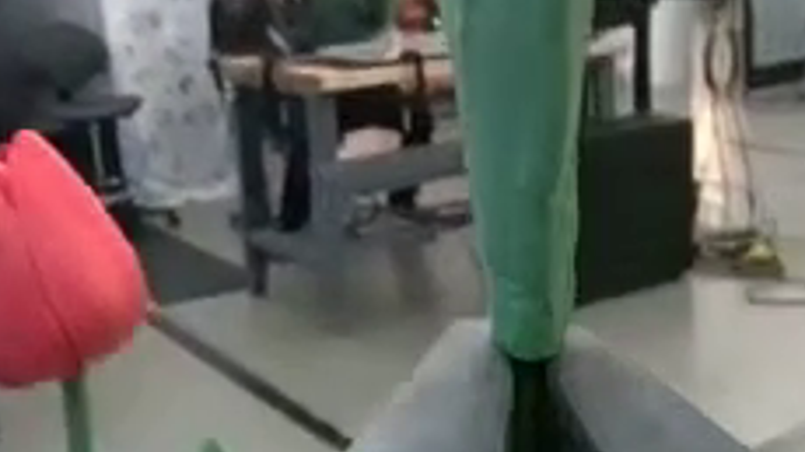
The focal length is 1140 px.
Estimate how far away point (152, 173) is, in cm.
556.0
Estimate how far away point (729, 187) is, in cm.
481.6
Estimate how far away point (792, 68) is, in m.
6.605
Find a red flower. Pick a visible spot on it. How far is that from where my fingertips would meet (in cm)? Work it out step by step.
Where the fingertips would meet: pixel (525, 379), depth ≈ 11.0 cm
Red flower: pixel (36, 282), depth ≈ 18.7 cm
Forward = object depth - fingertip depth = 18.7 - 11.0 = 7.7 cm
Right of the fingertips ≈ -7.3 cm
Down from the fingertips ≈ -0.2 cm
Distance = sqrt(forward^2 + right^2 + down^2) = sqrt(7.7^2 + (-7.3)^2 + (-0.2)^2) = 10.6 cm
